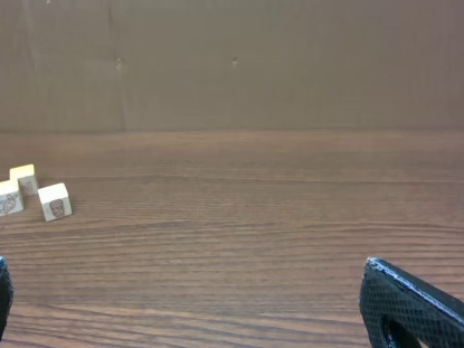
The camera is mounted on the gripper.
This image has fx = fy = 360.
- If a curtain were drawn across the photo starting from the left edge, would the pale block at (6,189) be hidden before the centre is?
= yes
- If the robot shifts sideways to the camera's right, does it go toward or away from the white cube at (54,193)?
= away from
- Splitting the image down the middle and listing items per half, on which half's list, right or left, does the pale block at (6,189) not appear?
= right
